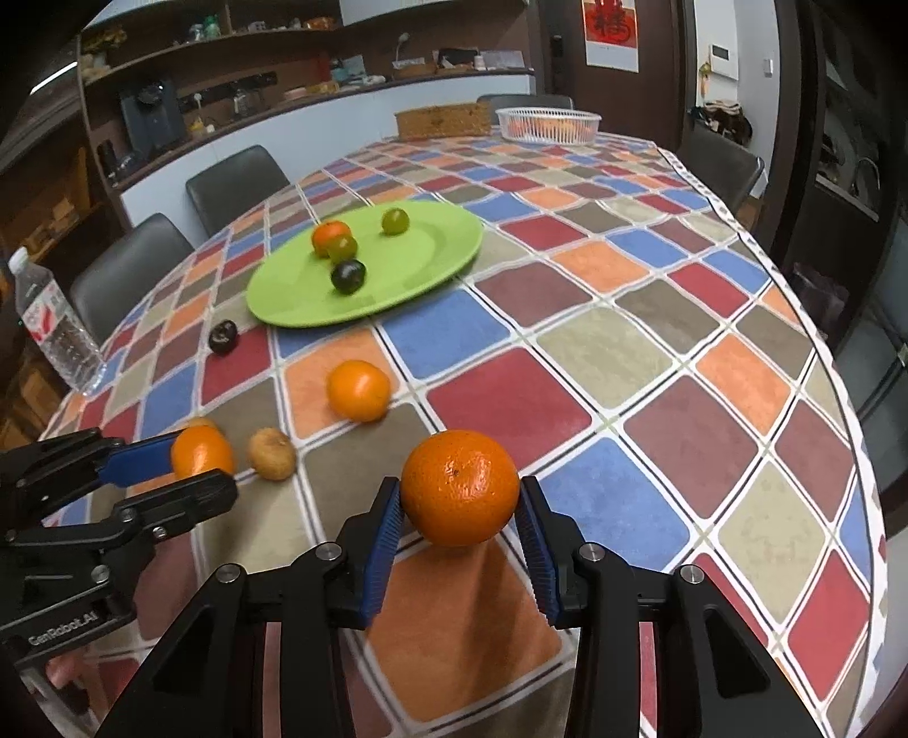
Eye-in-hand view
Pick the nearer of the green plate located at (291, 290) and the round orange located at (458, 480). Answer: round orange
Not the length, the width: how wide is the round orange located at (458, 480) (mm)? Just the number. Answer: 38
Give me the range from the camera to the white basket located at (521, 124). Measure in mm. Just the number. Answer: 633
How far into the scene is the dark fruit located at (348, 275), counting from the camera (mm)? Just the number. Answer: 248
